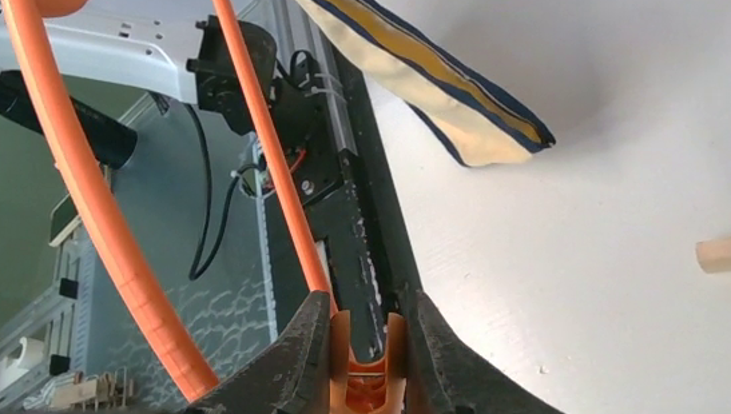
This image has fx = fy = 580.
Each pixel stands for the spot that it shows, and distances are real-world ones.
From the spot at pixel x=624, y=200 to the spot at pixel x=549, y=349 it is 11.3 centimeters.
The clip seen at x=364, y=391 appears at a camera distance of 13.1 centimeters.
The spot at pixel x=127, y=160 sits 91.2 centimeters from the camera.
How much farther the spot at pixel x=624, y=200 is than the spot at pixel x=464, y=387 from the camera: 30.4 centimeters.
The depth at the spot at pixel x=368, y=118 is 59.8 centimeters.
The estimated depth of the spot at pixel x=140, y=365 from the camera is 66.5 centimeters.
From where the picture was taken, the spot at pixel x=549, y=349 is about 37.9 centimeters away.
